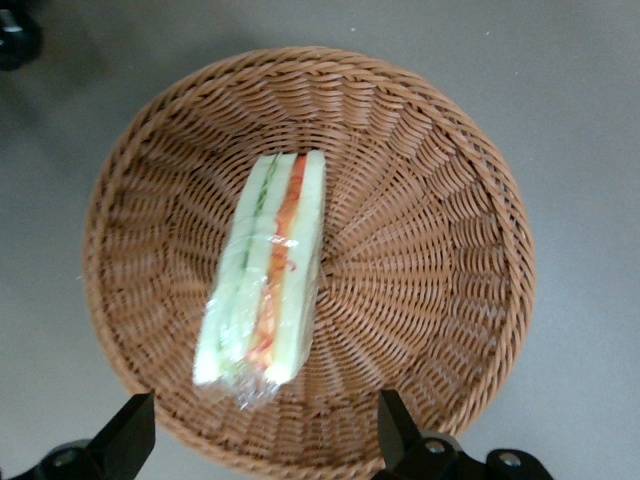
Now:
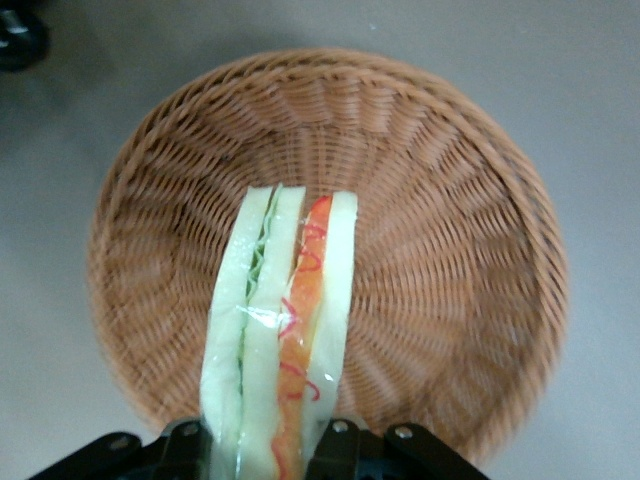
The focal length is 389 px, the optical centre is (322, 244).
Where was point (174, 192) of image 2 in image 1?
[167, 184]
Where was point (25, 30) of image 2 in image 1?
[19, 29]
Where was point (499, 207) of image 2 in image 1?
[471, 191]
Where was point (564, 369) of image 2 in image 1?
[534, 342]
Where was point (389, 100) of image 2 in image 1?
[369, 93]
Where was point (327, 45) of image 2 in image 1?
[310, 44]
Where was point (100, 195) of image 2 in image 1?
[98, 185]
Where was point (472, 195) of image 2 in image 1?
[446, 181]
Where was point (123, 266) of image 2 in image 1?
[119, 254]
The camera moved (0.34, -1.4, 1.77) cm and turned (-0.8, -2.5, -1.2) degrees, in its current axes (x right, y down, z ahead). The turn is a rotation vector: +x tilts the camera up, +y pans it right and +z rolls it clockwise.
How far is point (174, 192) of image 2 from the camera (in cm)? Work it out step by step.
Match in image 1: (167, 184)
Lens distortion: small
Without the rotation = (167, 184) rotated by (0.8, 2.5, 1.2) degrees = (187, 176)
Parallax in y = 176 - 192 = -16 px
Pixels from centre = 176 - 244 = -68 px
Depth = (focal length · move down - pixels from centre · move ahead) / parallax = (389 · (-1.4) - (-68) · 1.77) / (-16) = (-544.6 - (-120.36)) / (-16) = -424.24 / (-16) = 26.5 cm
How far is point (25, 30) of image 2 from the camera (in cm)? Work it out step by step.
Match in image 1: (19, 29)
Lens distortion: small
Without the rotation = (19, 29) rotated by (0.8, 2.5, 1.2) degrees = (48, 23)
Parallax in x = 48 - 25 = 23 px
Pixels from centre = 48 - 322 = -274 px
Depth = (focal length · move right - pixels from centre · move ahead) / parallax = (389 · 0.34 - (-274) · 1.77) / 23 = (132.26 - (-484.98)) / 23 = 617.24 / 23 = 26.8 cm
